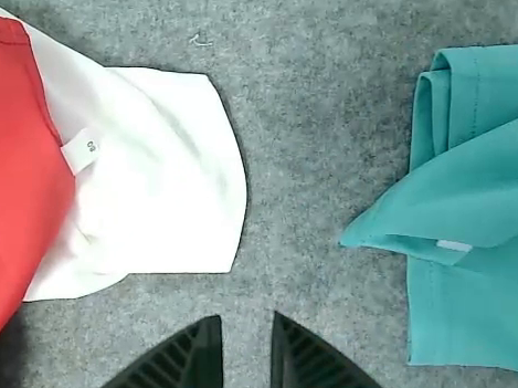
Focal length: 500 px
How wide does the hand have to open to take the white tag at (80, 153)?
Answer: approximately 1.6 centimeters
